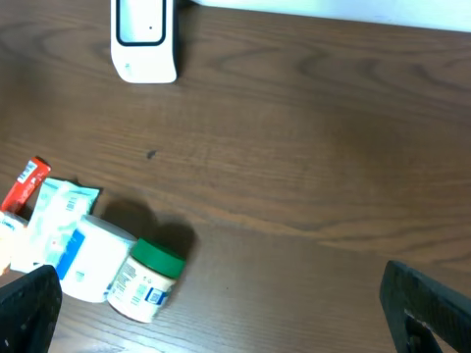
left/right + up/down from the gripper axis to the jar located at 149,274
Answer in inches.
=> left: 3.0 in and down: 7.3 in
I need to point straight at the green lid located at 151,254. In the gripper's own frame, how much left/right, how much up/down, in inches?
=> left: 3.0 in and down: 6.7 in
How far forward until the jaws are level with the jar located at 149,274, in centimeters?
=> roughly 21.5 cm
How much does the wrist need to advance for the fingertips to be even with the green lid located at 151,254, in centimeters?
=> roughly 23.1 cm
